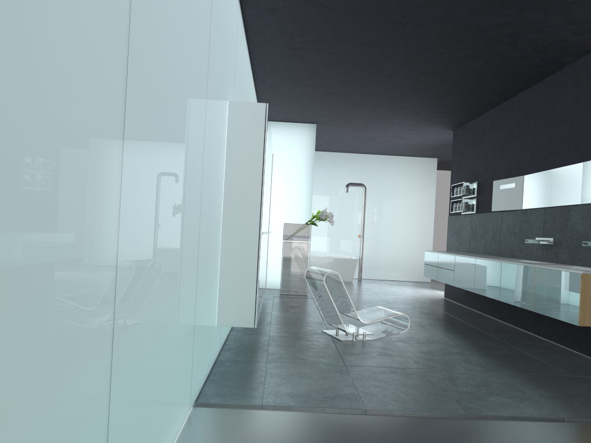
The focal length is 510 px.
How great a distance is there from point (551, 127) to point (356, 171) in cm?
829

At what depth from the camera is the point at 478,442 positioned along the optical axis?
11.2ft

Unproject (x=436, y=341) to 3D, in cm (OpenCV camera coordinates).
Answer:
(183, 141, 662)

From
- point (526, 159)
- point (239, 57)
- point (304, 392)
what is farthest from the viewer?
point (526, 159)

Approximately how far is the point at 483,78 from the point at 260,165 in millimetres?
4490

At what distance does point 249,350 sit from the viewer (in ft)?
18.4

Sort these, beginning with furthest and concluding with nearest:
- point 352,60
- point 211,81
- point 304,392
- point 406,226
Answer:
point 406,226, point 352,60, point 304,392, point 211,81

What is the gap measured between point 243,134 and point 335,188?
10509 millimetres

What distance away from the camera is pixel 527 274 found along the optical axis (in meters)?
6.27

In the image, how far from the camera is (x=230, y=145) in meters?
5.02

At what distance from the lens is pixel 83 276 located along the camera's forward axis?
1528 mm

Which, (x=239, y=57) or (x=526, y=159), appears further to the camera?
(x=526, y=159)

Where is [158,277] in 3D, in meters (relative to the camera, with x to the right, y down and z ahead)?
(-0.67, 0.22, 2.48)

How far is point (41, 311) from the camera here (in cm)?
126

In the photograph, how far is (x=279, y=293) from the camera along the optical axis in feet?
35.3

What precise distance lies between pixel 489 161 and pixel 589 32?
377 centimetres

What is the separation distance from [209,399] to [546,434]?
2474mm

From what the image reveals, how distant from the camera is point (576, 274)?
524 cm

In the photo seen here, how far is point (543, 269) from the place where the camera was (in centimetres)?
591

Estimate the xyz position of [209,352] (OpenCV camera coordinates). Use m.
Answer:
(-0.77, 1.07, 4.59)

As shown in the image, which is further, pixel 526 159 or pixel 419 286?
pixel 419 286

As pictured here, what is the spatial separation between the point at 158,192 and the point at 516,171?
24.2 ft

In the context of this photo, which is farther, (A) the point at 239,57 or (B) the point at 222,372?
(A) the point at 239,57
